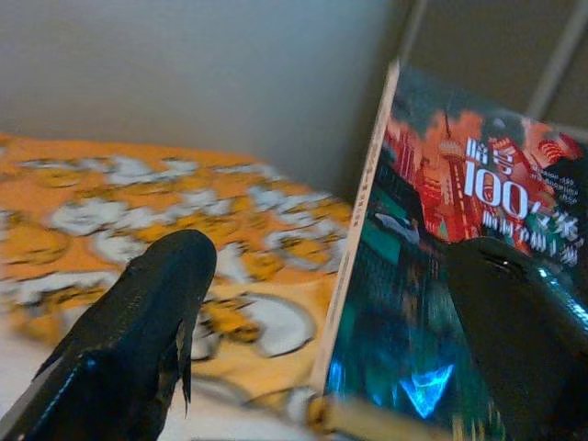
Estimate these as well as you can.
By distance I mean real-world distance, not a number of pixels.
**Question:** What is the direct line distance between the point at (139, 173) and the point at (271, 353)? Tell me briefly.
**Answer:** Best guess: 709 millimetres.

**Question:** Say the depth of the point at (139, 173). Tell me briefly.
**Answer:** I'd estimate 987 millimetres.

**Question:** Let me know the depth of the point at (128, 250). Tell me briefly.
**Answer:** 670 millimetres from the camera.

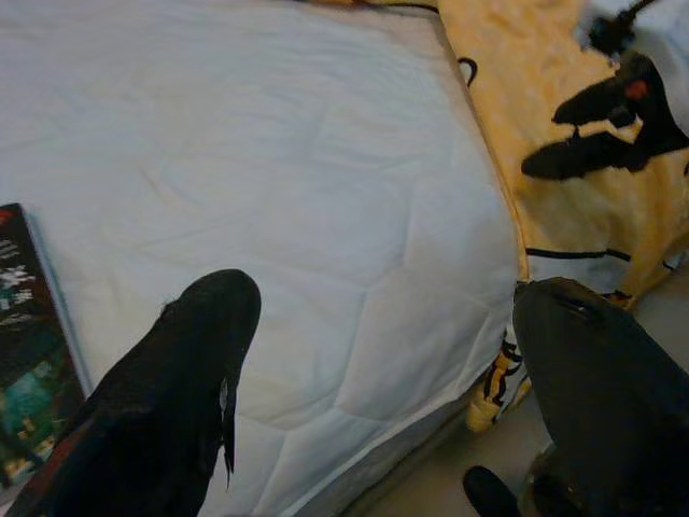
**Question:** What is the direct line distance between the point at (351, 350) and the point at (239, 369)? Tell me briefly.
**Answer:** Best guess: 232 millimetres.

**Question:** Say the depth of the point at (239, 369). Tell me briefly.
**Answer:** I'd estimate 89 millimetres.

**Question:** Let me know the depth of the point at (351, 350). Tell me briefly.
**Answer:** 317 millimetres from the camera.

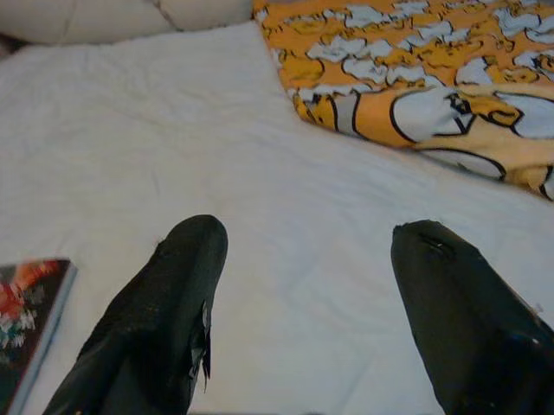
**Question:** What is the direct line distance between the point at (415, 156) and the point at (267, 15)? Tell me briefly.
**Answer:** Best guess: 777 millimetres.

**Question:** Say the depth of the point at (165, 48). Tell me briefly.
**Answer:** I'd estimate 907 millimetres.

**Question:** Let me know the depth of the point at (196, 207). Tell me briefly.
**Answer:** 443 millimetres from the camera.

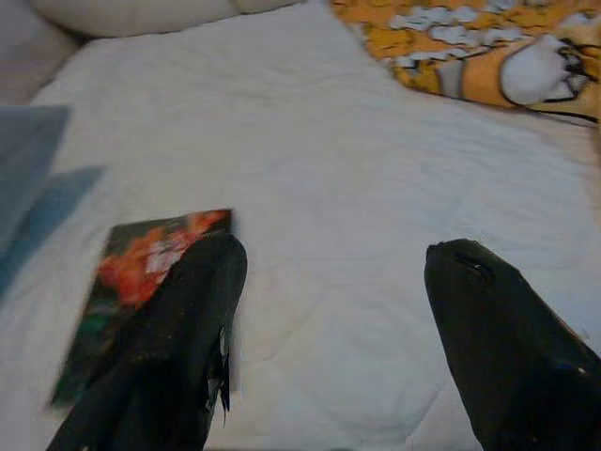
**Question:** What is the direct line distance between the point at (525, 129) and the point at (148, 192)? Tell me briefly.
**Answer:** Best guess: 517 millimetres.

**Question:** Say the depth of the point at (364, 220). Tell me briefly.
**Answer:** I'd estimate 431 millimetres.

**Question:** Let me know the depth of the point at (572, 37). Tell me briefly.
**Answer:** 533 millimetres from the camera.

